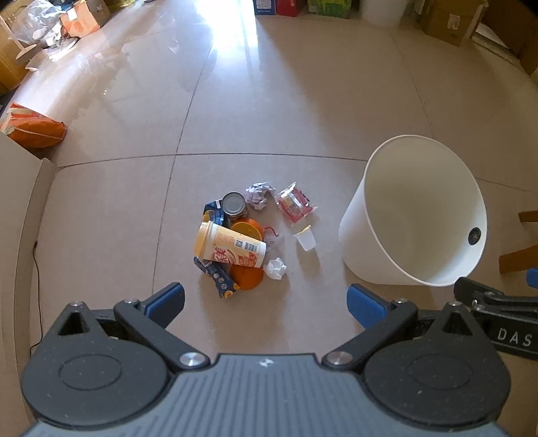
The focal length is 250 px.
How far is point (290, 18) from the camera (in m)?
0.811
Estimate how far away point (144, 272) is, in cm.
55.0
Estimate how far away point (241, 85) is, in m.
0.691
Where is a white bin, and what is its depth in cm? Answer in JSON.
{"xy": [417, 215], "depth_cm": 48.1}
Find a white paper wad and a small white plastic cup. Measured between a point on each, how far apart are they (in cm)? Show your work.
White paper wad: pixel (276, 267), depth ~ 51.9 cm
Small white plastic cup: pixel (307, 239), depth ~ 53.6 cm
Offset across the image ~ 9.0 cm
Depth offset = 53.6 - 51.9 = 1.7 cm
Distance = sqrt(offset across the image**2 + depth offset**2) = sqrt(9.0**2 + 1.7**2) = 9.2 cm
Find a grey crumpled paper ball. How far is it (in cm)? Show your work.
Position in the image: (258, 195)
Edge pixels: (249, 204), (268, 183)
Apparent size = sqrt((268 - 249)**2 + (204 - 183)**2) = 28 px
True size ~ 6.5 cm
Depth = focal length * true size / apparent size = 250 * 6.5 / 28 = 58.0 cm
